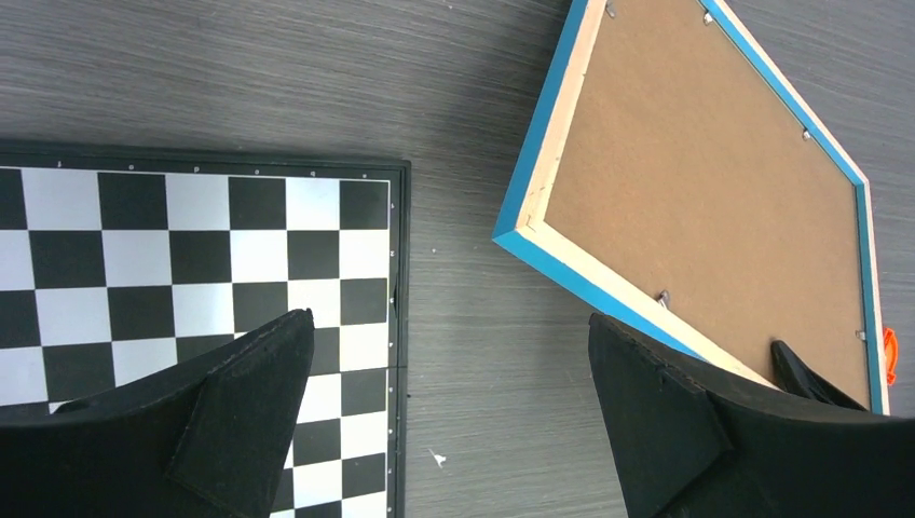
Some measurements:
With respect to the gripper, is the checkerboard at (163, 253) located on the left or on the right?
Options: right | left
left
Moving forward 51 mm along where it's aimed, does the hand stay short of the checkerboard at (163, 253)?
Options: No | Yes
Yes
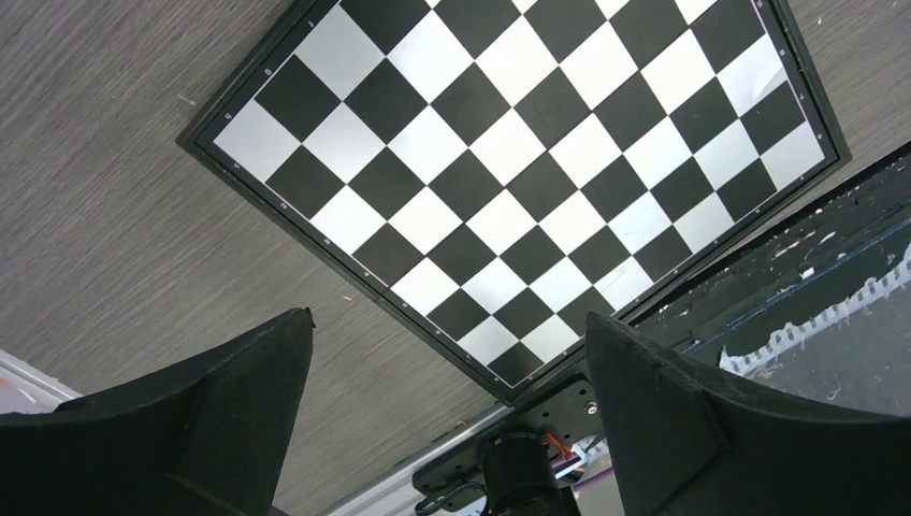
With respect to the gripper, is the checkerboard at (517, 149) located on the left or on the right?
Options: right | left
right
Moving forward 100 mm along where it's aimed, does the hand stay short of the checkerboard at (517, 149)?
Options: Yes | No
Yes
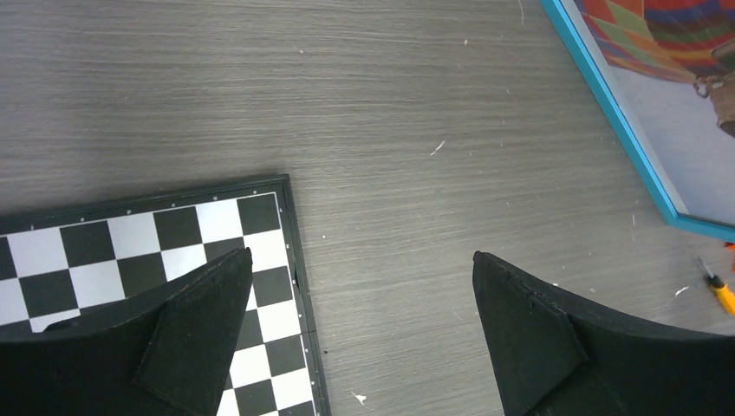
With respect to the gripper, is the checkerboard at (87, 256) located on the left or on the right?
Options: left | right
left
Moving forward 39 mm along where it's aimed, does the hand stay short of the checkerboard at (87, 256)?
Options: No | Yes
Yes
